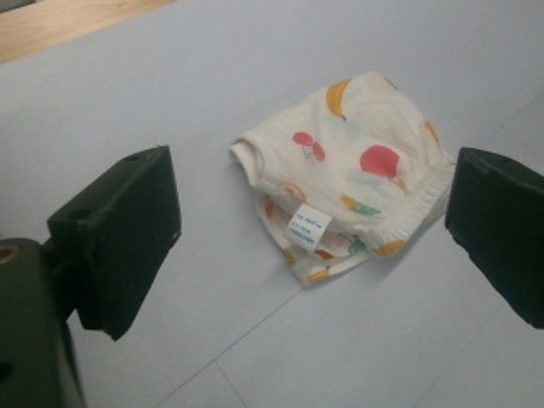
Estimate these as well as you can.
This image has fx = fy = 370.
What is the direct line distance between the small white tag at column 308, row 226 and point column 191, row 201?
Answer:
3.6 inches.
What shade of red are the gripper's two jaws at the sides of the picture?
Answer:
The gripper's jaws are not red; they are black or very dark.
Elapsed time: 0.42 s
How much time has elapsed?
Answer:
0.42 s
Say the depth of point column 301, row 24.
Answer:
14.3 inches.
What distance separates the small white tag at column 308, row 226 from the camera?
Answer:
8.5 inches.
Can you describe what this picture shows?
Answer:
A pale, patterned piece of fabric clothing with a label lies on a light grey floor between the two dark jaws of a gripper.
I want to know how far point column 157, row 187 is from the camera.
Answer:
3.7 inches.
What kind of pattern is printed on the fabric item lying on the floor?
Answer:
It has a colorful fruit print on a pale background.
